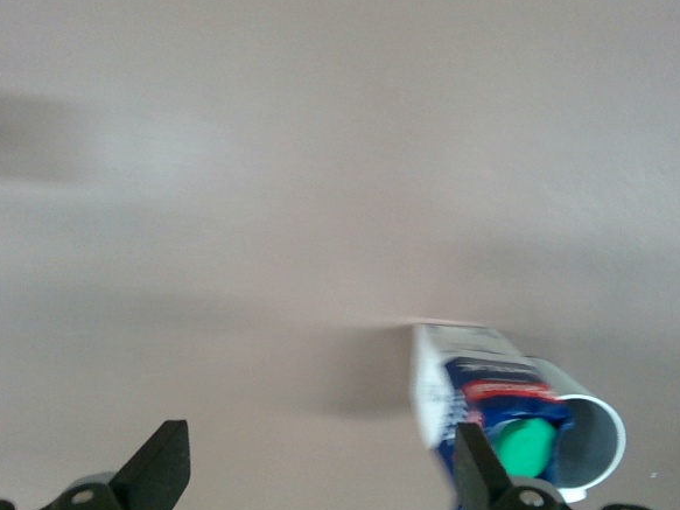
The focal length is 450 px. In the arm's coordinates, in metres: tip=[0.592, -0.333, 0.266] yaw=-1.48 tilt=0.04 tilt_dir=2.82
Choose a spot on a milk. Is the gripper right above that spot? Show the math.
Milk: at (486, 402)
Where the gripper would land: (344, 307)
Error right in the image ≈ 0.089 m
Error up in the image ≈ -0.025 m
Image right, in the arm's axes = (cos(yaw), sin(yaw)) = (cos(-1.48), sin(-1.48)) = (0.091, -0.996)
Image up, in the arm's axes = (-sin(yaw), cos(yaw)) = (0.996, 0.091)
Move = error right × image right + error up × image up = 0.089 × (0.091, -0.996) + (-0.025) × (0.996, 0.091) = (-0.017, -0.091) m
Target = tip + move = (0.592, -0.333) + (-0.017, -0.091) = (0.575, -0.424) m
Distance to move = √((-0.017)² + (-0.091)²) = 0.093 m
Lined up (within 0.02 m)? 0.093 ≥ 0.02, so no
